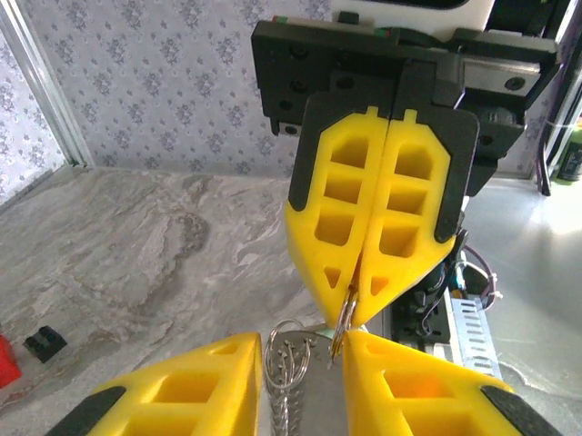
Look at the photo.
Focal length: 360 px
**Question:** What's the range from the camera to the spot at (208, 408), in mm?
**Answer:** 59 mm

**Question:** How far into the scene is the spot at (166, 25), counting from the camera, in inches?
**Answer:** 26.1 in

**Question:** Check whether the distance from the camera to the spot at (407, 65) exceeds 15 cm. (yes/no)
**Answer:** no

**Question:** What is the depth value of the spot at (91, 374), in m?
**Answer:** 0.413 m

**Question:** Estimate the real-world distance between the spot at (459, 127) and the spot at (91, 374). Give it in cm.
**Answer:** 47.1 cm

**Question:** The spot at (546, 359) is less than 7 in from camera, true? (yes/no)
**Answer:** no

